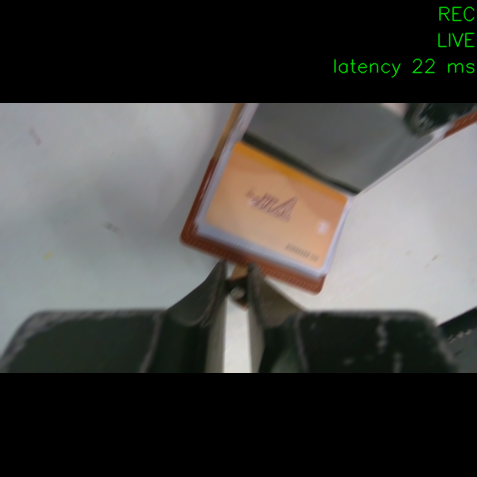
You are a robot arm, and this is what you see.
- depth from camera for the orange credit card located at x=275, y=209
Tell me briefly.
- Close to 15.4cm.
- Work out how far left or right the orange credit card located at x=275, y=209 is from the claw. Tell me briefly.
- 2.5cm right or so.
